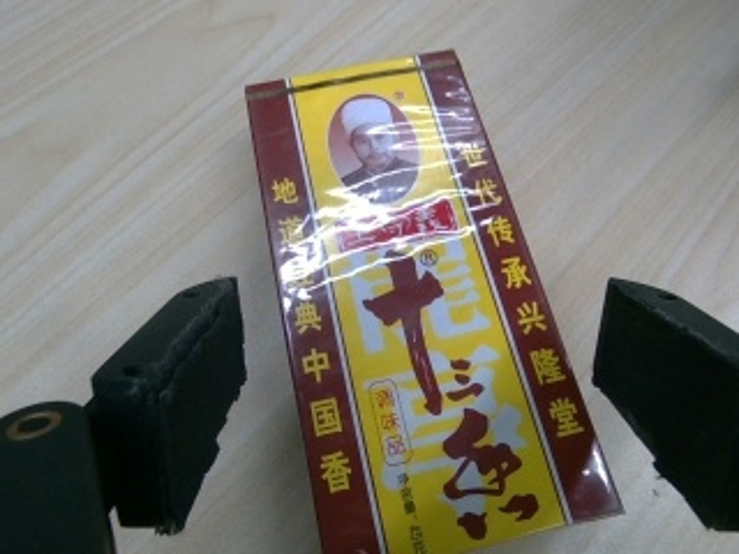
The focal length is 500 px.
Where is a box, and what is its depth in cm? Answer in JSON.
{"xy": [456, 460], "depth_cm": 9.7}
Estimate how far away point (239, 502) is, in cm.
11.8
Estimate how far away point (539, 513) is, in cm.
9.4
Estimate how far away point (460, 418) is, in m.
0.099
